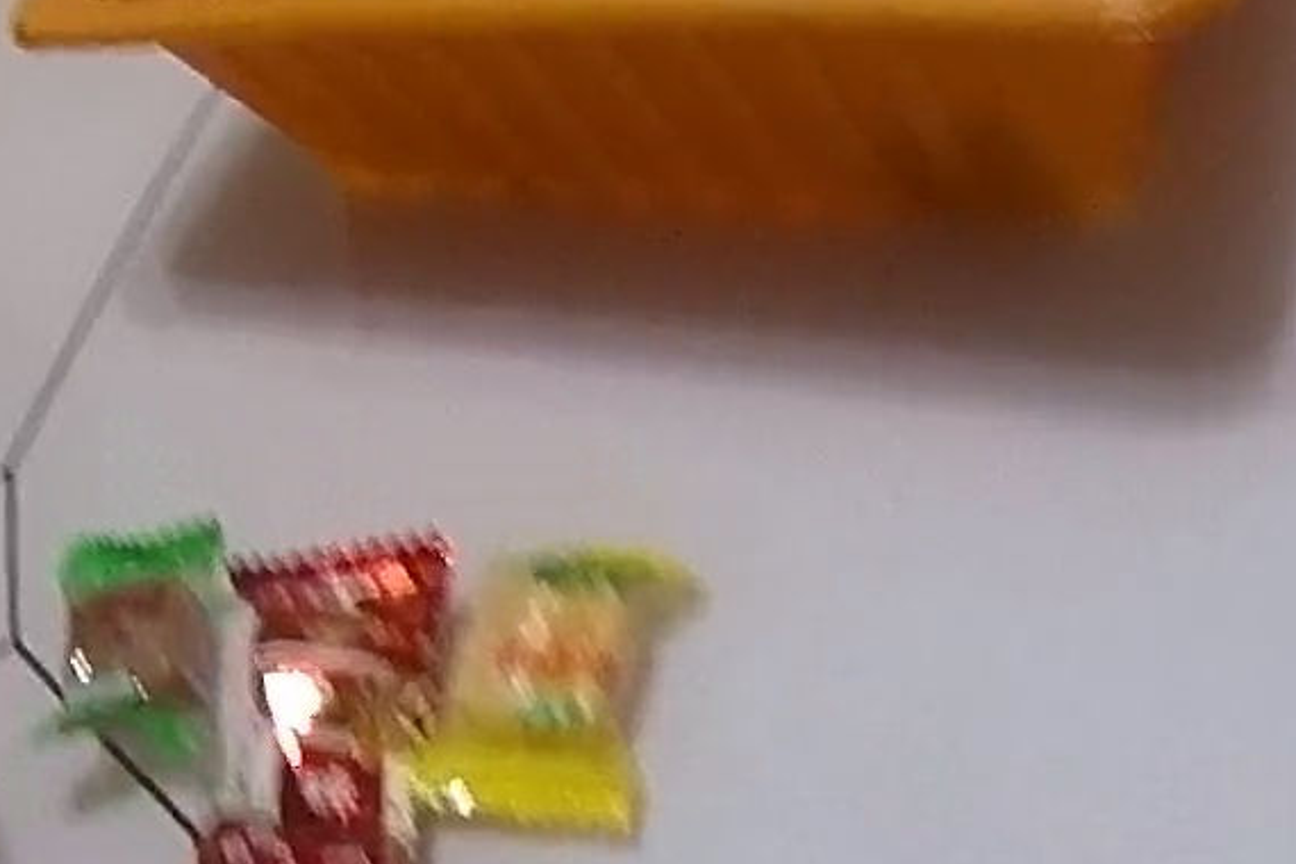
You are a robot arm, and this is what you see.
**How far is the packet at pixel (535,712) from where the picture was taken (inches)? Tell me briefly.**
Maybe 9.1 in.

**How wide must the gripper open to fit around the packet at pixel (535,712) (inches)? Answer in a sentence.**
I'd put it at 1.1 in.

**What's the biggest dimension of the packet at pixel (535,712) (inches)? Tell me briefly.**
1.6 in.

